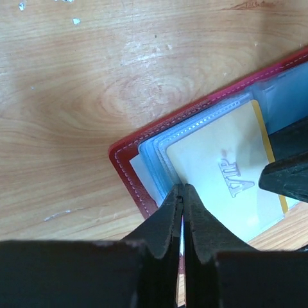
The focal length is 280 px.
**Question:** If the gripper moves 0.025m in the direction it points, is it still short of the cream credit card at (222,161), or not? Yes or no?
**Answer:** no

**Question:** Must the end effector translate rightward to align with the cream credit card at (222,161)? Yes or no?
**Answer:** yes

